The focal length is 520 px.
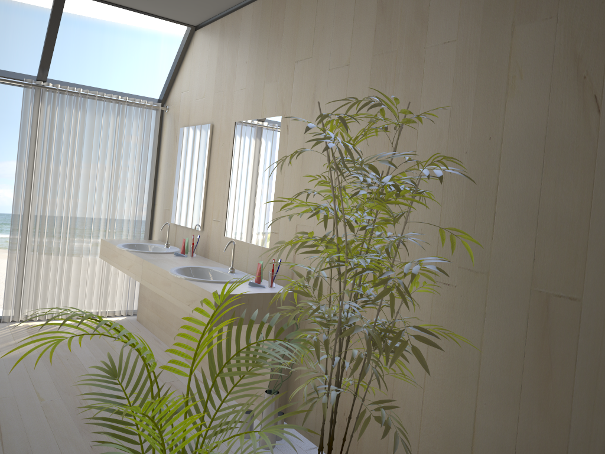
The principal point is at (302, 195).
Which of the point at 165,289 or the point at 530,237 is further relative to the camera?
the point at 165,289

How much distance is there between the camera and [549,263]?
1849 millimetres

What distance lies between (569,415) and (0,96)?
48.1 feet

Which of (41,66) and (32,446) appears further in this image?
(41,66)

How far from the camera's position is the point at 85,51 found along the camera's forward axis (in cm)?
1403

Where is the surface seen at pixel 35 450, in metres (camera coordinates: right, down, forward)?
(-1.29, 1.23, 2.53)

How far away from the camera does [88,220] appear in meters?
4.78

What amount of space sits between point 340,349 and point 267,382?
1.30 m

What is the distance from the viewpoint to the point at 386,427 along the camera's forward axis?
172 cm

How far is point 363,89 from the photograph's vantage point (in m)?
2.75

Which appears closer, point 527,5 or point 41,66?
point 527,5

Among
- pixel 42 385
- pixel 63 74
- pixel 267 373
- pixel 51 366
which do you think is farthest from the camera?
pixel 63 74

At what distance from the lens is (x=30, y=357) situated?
3.75 meters

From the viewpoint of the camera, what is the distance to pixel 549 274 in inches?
72.7

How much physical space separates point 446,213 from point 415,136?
1.34ft

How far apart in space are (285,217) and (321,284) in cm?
124

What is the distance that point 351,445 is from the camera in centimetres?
261

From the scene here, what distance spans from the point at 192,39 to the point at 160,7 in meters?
0.52

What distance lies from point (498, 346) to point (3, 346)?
3.61 m

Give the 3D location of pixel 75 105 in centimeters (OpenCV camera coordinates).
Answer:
(-203, -81, 468)

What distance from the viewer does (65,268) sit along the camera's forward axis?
472cm

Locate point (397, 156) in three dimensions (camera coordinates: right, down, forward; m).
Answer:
(0.29, -0.12, 1.59)

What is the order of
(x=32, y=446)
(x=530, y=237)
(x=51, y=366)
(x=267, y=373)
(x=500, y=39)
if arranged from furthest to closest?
1. (x=51, y=366)
2. (x=32, y=446)
3. (x=500, y=39)
4. (x=530, y=237)
5. (x=267, y=373)
